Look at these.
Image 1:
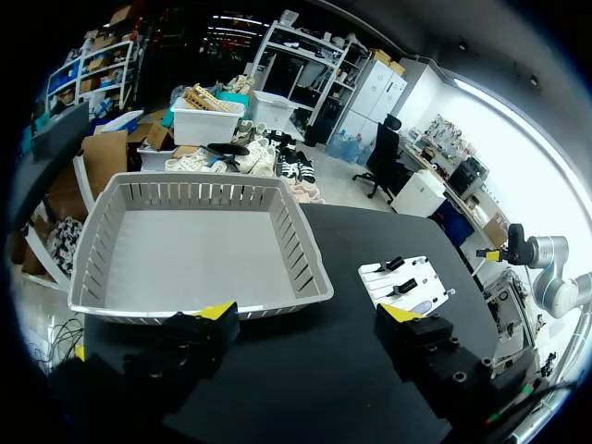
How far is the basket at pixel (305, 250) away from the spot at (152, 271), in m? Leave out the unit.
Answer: 0.242
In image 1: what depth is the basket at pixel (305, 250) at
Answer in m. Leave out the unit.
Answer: 0.284
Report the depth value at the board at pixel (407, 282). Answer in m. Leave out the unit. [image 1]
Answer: 0.373
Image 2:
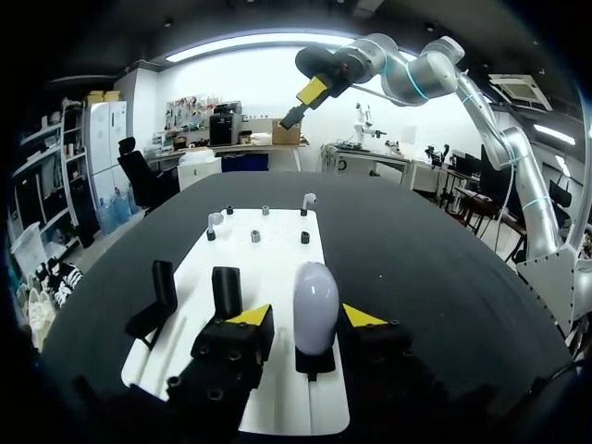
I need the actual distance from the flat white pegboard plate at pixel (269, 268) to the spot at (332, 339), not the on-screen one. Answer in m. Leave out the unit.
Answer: 0.113
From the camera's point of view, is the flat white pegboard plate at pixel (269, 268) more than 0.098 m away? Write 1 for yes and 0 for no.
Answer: 1
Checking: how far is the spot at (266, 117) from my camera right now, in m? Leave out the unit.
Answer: 2.541
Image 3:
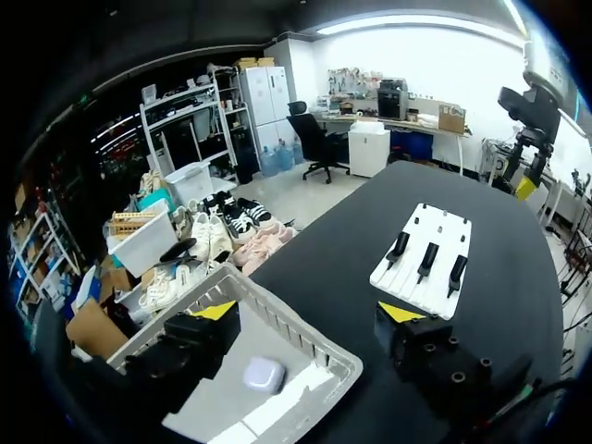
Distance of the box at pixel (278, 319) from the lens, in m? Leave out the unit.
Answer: 0.225
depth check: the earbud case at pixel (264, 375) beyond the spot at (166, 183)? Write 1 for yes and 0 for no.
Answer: 0
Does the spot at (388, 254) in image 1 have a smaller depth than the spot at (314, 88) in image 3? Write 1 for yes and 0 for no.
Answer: 1
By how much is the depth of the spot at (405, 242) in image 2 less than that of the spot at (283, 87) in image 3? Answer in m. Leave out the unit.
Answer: 2.489
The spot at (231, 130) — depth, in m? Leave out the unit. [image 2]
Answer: 2.196
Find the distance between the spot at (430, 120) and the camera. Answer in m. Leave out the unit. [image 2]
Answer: 2.549
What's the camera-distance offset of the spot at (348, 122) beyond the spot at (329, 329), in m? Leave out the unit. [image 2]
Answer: 2.545
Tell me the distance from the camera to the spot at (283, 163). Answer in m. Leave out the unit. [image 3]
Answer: 3.009
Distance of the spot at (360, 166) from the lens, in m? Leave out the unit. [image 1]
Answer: 3.254
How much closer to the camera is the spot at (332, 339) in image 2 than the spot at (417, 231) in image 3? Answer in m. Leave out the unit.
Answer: 0.283
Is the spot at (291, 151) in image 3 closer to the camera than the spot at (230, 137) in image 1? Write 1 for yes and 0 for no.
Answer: 0
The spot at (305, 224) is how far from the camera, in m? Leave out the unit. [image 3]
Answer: 1.819
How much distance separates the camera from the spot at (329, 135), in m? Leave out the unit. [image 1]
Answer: 3.105
